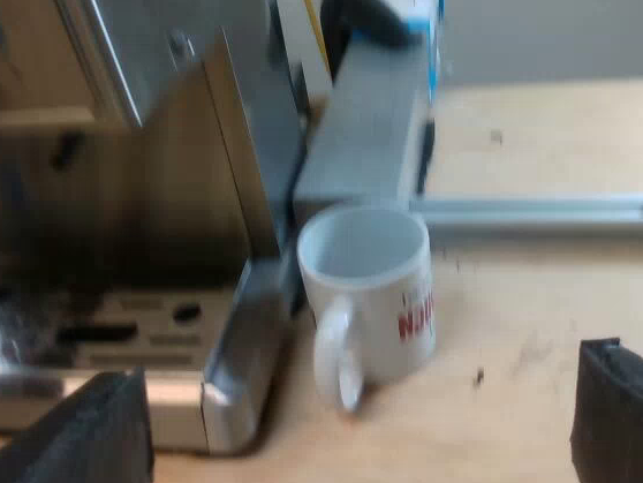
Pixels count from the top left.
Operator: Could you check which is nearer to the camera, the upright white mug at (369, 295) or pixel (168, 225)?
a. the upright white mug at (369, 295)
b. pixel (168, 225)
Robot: a. the upright white mug at (369, 295)
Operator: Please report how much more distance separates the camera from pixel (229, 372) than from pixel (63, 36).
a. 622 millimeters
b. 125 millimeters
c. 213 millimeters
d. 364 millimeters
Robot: b. 125 millimeters
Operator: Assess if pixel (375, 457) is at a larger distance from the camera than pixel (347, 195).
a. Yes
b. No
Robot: b. No
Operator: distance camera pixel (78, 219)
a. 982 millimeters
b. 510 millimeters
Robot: b. 510 millimeters
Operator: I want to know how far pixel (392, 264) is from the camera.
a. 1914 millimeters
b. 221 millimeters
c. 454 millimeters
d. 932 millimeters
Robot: c. 454 millimeters
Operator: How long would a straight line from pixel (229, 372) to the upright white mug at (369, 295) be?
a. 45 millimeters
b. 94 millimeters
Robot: b. 94 millimeters
